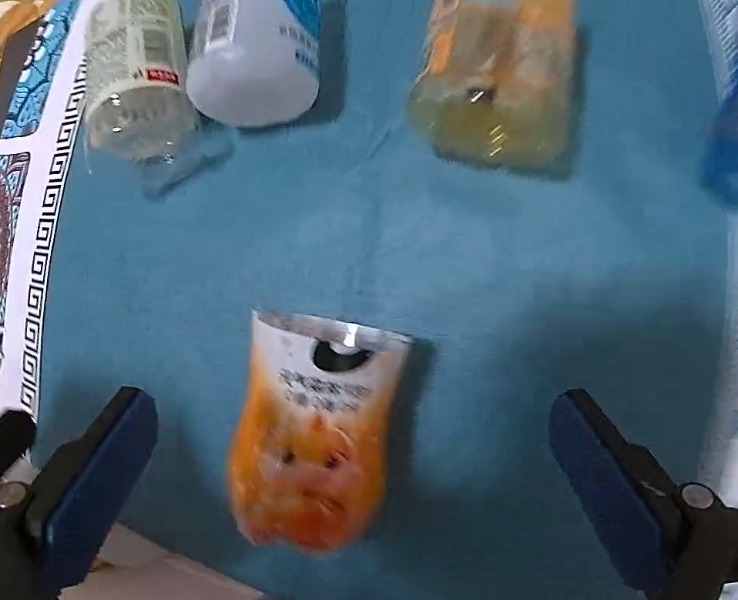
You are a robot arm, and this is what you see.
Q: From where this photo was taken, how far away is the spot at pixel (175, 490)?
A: It's about 231 mm away.
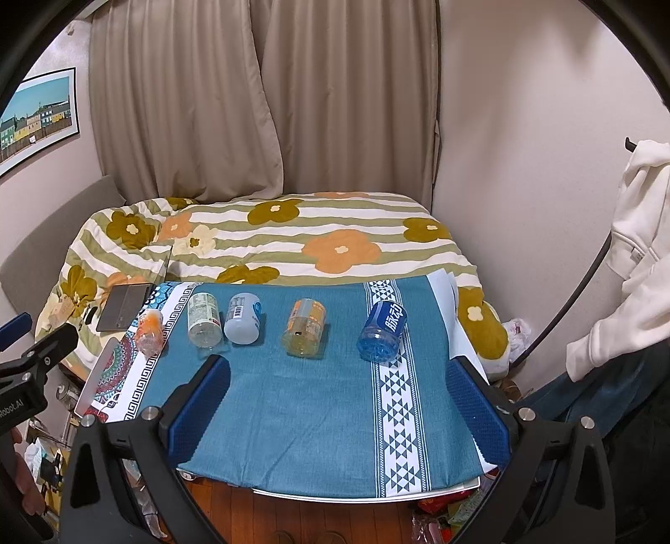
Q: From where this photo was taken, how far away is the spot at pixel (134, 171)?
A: It's about 1185 mm away.
